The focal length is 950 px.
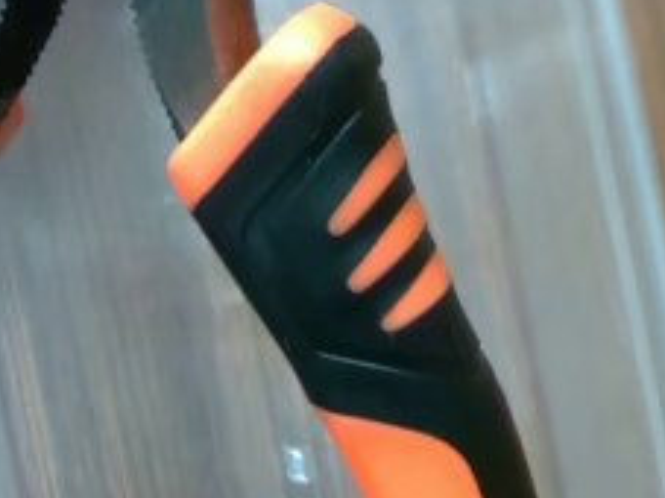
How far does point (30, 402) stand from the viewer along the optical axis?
296 mm

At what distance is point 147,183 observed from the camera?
305mm

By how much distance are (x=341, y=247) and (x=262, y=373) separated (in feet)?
0.753

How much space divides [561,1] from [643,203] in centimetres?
7.4

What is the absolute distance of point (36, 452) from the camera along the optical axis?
11.62 inches

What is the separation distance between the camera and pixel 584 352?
306 millimetres

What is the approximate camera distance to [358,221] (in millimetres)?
76

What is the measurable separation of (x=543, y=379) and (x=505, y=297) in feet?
0.098

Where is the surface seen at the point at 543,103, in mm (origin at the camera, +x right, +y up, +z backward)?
(71, 49, -314)

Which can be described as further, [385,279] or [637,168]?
[637,168]

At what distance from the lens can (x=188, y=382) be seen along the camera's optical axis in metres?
0.299

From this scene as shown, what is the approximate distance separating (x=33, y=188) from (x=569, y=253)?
0.168 meters

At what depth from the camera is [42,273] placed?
30.0cm

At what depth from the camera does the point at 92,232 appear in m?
0.302

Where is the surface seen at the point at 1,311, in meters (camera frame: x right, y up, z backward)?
(-0.096, -0.019, -0.299)

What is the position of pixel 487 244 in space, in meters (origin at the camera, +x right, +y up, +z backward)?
(0.052, 0.001, -0.308)

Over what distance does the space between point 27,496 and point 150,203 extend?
9.4 cm

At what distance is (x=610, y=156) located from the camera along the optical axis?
314 millimetres

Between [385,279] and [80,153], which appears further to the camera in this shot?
[80,153]

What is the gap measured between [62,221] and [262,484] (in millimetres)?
100
